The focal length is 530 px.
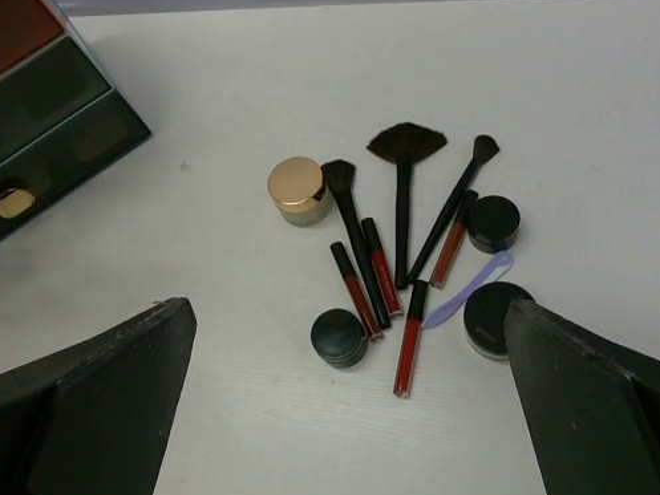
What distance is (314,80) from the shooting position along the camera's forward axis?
24.46 inches

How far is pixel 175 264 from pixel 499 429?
349mm

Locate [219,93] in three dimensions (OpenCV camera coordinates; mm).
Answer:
(-135, -190, 643)

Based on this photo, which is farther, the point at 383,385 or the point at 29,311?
the point at 29,311

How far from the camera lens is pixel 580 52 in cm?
55.9

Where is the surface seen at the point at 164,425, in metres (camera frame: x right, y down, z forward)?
(-0.041, 0.044, 0.130)

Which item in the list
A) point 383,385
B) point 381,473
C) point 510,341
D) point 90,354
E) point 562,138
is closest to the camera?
point 90,354

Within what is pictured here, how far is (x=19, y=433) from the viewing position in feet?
0.243

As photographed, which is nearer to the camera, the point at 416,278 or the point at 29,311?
the point at 416,278

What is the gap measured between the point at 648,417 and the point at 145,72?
72.3 centimetres

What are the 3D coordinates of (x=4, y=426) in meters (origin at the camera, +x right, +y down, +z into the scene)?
(-0.044, 0.024, 0.071)

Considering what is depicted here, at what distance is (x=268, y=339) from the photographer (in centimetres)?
49.2

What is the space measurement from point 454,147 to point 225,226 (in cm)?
25.4

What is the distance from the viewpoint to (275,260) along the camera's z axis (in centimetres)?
52.6

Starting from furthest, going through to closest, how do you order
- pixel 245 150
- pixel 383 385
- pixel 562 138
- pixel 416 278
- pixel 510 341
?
1. pixel 245 150
2. pixel 562 138
3. pixel 416 278
4. pixel 383 385
5. pixel 510 341

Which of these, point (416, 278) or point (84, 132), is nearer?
point (416, 278)

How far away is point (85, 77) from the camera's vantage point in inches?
20.94

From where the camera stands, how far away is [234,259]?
1.761 ft

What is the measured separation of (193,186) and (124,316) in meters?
0.158

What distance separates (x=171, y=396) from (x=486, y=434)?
0.345m

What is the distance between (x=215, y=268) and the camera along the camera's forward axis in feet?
1.761

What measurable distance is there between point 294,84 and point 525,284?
0.355m

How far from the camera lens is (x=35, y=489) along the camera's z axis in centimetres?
7.8
